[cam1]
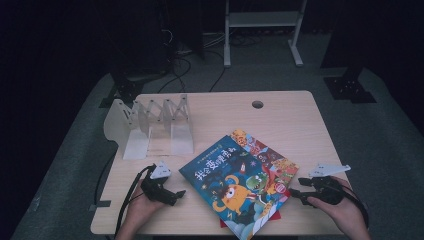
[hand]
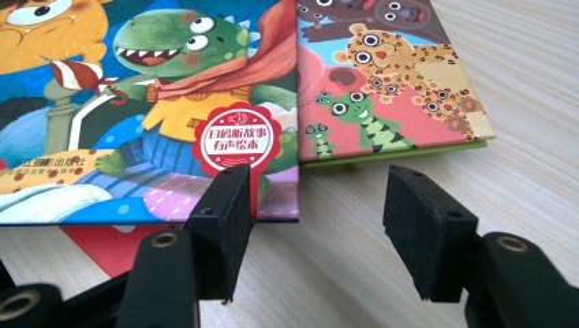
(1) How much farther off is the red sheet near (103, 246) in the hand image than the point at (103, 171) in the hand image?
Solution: 22mm
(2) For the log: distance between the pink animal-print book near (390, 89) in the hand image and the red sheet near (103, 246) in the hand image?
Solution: 155mm
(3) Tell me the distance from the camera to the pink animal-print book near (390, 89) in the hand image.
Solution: 141mm
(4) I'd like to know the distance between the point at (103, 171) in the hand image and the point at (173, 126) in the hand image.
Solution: 33mm
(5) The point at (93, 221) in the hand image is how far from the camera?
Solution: 96mm
